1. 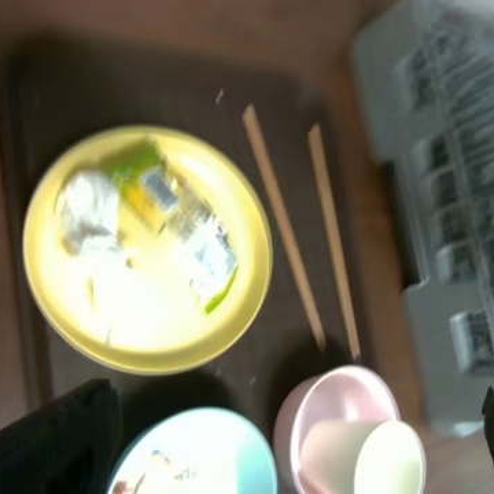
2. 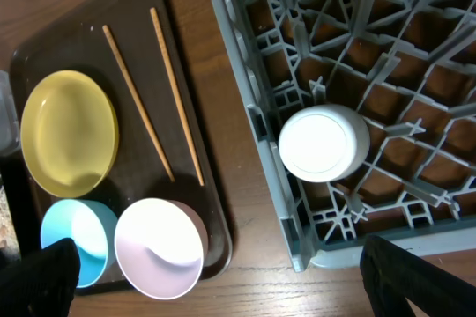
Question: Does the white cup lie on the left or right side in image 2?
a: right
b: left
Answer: a: right

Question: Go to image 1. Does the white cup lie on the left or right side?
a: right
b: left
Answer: a: right

